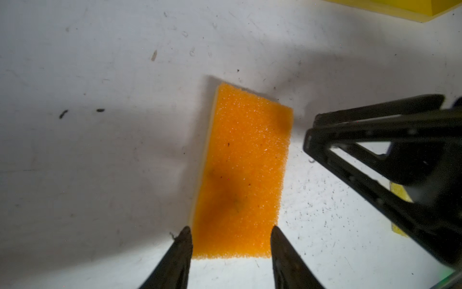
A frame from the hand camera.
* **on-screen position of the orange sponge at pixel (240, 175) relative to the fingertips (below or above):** above
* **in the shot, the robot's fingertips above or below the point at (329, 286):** above
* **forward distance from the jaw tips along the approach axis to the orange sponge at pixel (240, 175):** 0.039 m
